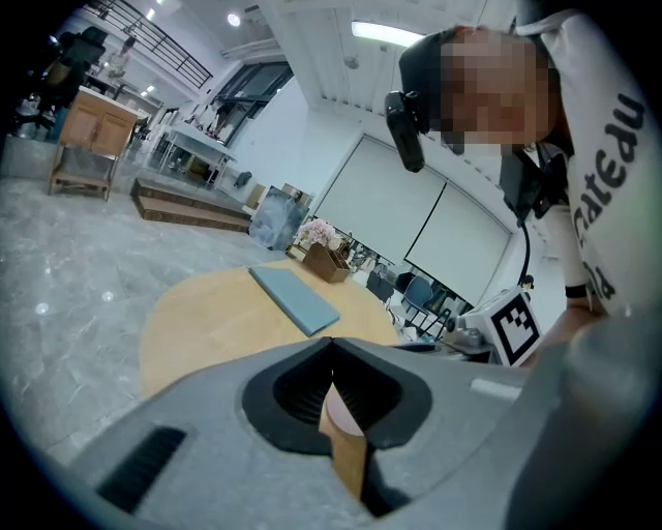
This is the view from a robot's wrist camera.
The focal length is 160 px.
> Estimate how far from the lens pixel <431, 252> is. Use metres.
Approximately 2.449 m
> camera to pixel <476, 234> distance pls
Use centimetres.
Approximately 226.2 cm
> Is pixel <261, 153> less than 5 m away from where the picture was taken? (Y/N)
Y
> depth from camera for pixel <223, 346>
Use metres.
Approximately 0.156 m
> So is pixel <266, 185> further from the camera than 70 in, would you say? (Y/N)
Y
